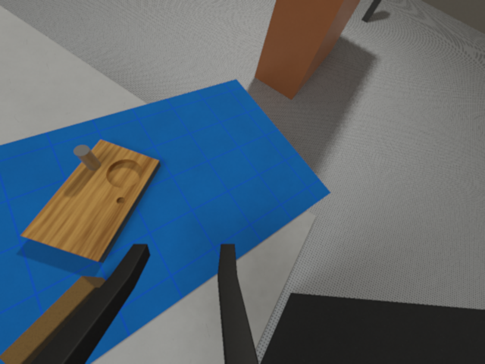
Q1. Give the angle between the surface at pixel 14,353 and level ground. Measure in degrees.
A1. 0 degrees

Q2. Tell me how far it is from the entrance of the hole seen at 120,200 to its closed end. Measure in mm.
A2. 5 millimetres

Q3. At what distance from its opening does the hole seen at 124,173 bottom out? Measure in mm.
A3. 9 millimetres

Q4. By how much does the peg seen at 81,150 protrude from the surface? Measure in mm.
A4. 34 millimetres

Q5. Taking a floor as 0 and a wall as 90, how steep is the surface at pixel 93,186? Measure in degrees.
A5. 0 degrees

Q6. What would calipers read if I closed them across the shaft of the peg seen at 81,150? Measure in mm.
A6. 16 millimetres

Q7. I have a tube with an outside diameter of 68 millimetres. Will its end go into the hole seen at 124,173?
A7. No

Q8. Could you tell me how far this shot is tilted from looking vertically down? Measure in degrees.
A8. 29 degrees

